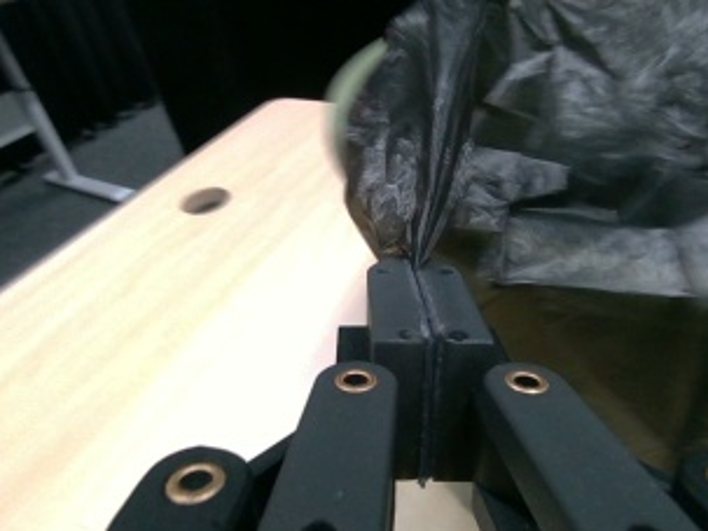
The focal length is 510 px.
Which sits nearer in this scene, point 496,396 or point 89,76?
point 496,396

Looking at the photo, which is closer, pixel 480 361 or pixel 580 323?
pixel 480 361

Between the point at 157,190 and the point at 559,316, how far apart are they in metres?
0.518

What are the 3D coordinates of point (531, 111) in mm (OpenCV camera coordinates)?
(57, -50, 162)

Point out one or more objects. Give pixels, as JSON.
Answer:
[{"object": "bag", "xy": [627, 134]}]

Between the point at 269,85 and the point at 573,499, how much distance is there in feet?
5.904

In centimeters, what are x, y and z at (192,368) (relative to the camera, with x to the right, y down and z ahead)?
(-11.2, 7.1, 35.5)

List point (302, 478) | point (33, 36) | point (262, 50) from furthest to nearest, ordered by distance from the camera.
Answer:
point (33, 36), point (262, 50), point (302, 478)

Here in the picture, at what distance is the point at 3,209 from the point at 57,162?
275 millimetres

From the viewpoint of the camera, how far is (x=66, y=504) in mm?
290

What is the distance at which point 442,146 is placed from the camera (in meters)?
0.134

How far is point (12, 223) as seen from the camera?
1.834m

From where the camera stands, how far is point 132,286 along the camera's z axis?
433 mm

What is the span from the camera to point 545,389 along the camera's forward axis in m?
0.069

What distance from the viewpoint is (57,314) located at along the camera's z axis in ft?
1.370

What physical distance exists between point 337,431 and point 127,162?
2226 mm

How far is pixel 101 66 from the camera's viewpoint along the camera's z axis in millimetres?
2241

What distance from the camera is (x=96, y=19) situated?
2168 millimetres
